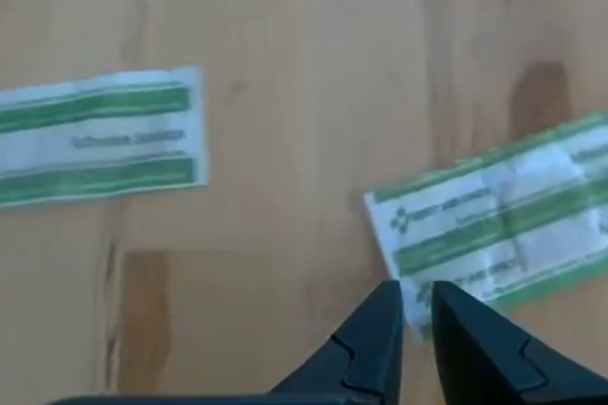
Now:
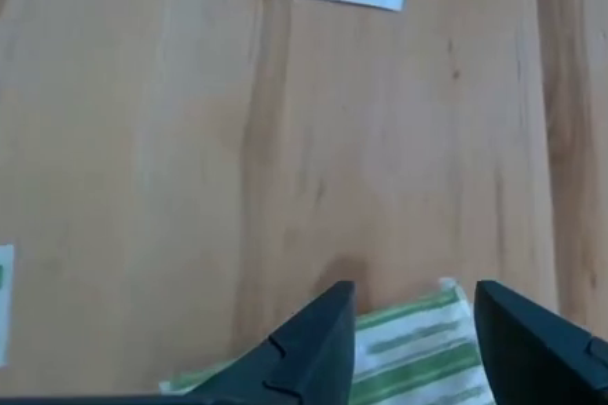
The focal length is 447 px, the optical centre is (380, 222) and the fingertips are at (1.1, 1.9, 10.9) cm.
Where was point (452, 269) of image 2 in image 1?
out of view
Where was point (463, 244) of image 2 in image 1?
out of view
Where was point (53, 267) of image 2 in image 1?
[238, 86]
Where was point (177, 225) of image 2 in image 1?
[356, 39]
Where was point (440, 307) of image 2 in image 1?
out of view
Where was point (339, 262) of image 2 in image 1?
[534, 68]
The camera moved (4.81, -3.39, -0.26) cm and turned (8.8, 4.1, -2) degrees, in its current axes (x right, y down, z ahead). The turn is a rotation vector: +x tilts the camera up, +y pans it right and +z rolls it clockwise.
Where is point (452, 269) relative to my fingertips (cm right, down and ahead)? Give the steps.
In image 1: out of view, so can't triangulate
Estimated depth ≈ 13.8 cm
Right of the camera = (x − centre x) × depth / focal length = (452 − 380) × 13.8 / 447 = 2.2 cm
Down from the camera = (y − centre y) × depth / focal length = (269 − 222) × 13.8 / 447 = 1.5 cm
Offset = (right, down, depth) − fingertips = (2.2, 1.5, 13.8) − (1.1, 1.9, 10.9) = (1.1, -0.4, 2.9) cm
Between the fingers? no
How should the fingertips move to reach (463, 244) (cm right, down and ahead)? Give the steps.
In image 1: out of view, so can't triangulate
Estimated depth ≈ 14.0 cm
Right of the camera = (x − centre x) × depth / focal length = (463 − 380) × 14.0 / 447 = 2.6 cm
Down from the camera = (y − centre y) × depth / focal length = (244 − 222) × 14.0 / 447 = 0.7 cm
Offset = (right, down, depth) − fingertips = (2.6, 0.7, 14.0) − (1.1, 1.9, 10.9) = (1.5, -1.2, 3.1) cm
Between the fingers? no
